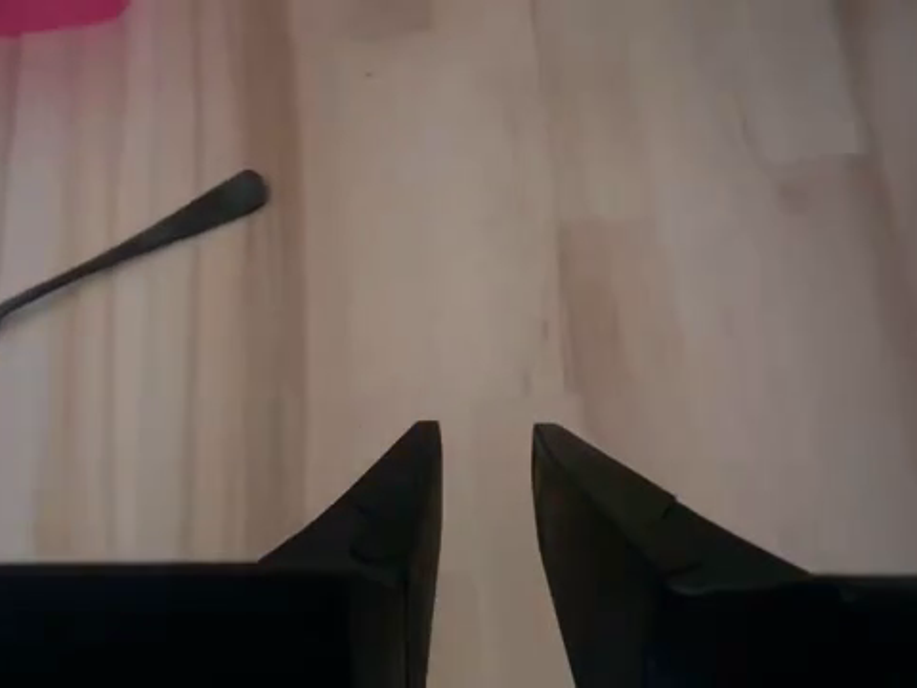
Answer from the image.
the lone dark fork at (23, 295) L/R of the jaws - left
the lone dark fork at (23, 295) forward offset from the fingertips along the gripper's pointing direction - 169 millimeters
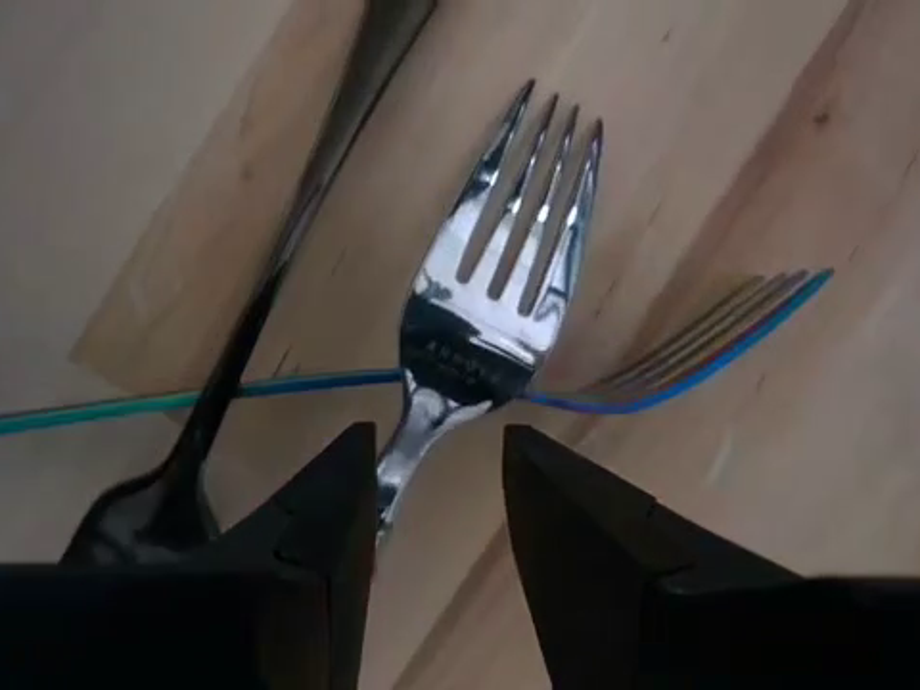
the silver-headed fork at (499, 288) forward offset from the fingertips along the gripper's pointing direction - 10 millimeters
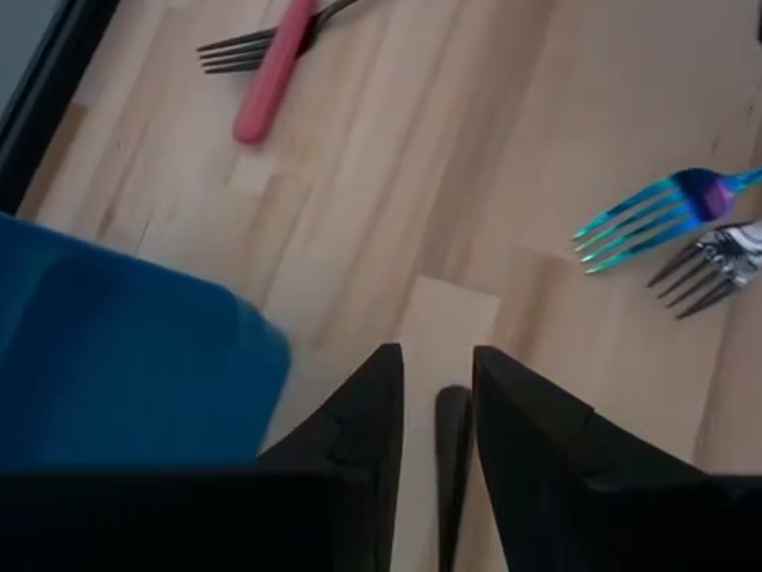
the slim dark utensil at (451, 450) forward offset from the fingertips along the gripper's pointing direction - 96 millimeters
